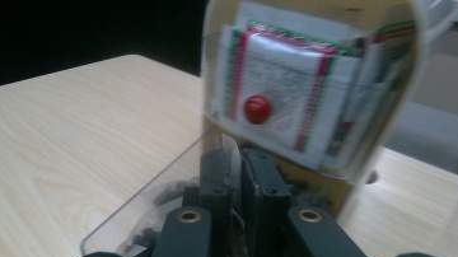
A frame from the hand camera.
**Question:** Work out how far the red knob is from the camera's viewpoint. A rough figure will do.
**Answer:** about 16cm

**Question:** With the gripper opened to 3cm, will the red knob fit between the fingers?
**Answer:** yes

